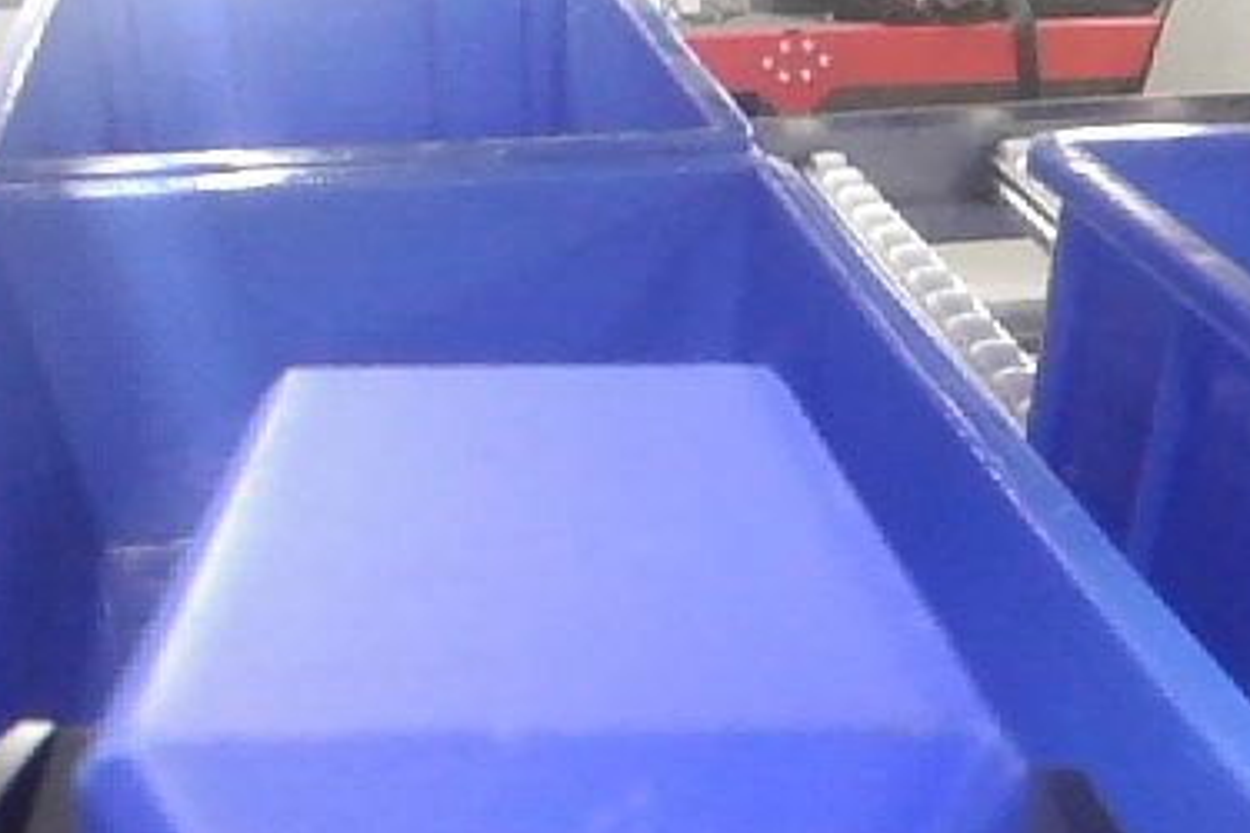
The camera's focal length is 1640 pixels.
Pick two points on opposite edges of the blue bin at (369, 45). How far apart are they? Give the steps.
Real size ≈ 33.8 cm
Edges: (3, 61), (672, 32)
Apparent size = √((672 − 3)² + (61 − 32)²) = 670 px
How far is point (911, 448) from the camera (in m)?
0.54
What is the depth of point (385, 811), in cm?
7.3
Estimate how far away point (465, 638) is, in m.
0.09
